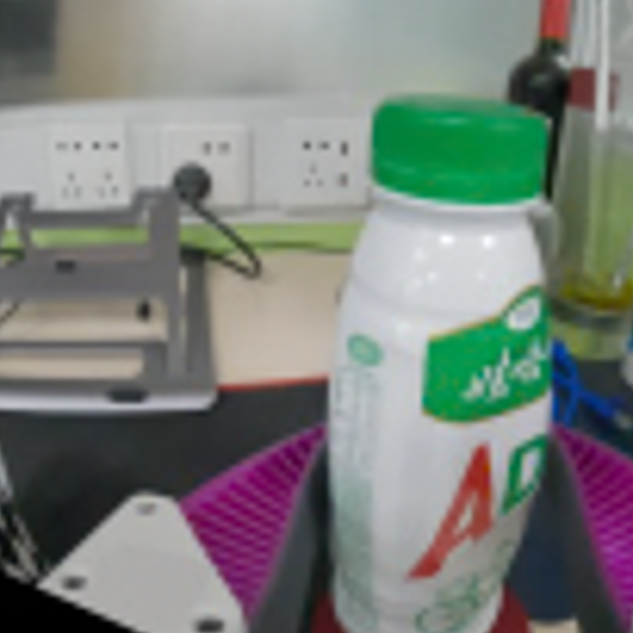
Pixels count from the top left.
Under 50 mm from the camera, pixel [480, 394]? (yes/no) No.
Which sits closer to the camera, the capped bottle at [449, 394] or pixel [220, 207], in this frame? The capped bottle at [449, 394].
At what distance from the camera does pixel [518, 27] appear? 481 mm.
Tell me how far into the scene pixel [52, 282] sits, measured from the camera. 376 mm.
